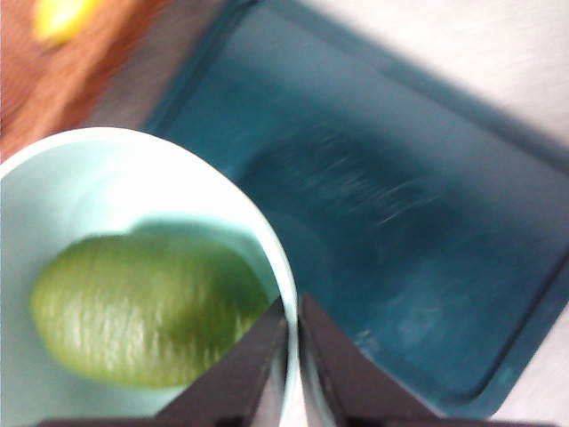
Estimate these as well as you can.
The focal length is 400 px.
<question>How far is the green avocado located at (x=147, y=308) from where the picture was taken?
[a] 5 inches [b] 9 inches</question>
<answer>[a]</answer>
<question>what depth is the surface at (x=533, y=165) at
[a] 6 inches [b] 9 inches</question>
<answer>[b]</answer>
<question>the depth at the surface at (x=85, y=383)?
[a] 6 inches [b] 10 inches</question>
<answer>[a]</answer>
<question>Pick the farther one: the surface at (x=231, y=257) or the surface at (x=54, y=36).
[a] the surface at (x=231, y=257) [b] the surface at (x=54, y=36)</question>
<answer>[b]</answer>
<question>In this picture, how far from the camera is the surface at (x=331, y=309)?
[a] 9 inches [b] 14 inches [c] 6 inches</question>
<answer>[a]</answer>
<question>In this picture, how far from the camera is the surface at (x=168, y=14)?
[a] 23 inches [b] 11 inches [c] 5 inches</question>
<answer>[b]</answer>
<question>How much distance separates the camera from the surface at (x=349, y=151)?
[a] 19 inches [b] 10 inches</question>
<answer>[b]</answer>
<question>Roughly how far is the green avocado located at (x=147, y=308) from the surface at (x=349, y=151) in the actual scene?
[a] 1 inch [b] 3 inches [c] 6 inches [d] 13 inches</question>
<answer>[c]</answer>
